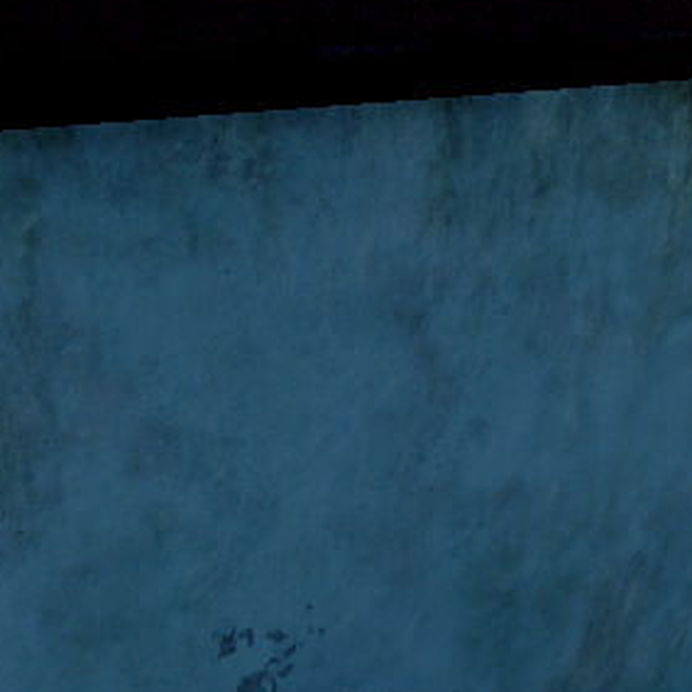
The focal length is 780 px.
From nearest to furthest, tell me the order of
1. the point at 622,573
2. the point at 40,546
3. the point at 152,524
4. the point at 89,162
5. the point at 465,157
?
the point at 89,162 → the point at 40,546 → the point at 152,524 → the point at 465,157 → the point at 622,573

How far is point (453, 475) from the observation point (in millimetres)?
2210

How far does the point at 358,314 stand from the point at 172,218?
0.52 m

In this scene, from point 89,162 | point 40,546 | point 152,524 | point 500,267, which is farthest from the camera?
point 500,267

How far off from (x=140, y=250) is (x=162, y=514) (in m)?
0.61

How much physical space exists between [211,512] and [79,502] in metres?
0.33

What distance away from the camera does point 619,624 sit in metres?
2.89

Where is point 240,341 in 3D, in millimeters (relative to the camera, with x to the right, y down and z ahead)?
(-238, -8, 1719)

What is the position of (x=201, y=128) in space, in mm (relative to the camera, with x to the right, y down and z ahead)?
(-288, -416, 1540)

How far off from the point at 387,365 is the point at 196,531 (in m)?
0.61

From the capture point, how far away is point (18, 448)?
1.49 m

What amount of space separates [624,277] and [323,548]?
42.8 inches

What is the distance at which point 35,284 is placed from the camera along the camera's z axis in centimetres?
143

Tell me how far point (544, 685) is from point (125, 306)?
2.07m

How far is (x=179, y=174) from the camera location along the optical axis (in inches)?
60.5

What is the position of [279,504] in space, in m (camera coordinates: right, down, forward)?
(-0.17, 0.39, 1.91)

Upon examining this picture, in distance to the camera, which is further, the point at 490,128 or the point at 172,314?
the point at 490,128

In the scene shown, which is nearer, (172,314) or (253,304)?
(172,314)

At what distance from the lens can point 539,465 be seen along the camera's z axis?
2389 millimetres

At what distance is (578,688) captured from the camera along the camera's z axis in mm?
2881

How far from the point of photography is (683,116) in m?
2.26

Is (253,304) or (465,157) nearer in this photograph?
(253,304)

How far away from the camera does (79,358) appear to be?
1.52m
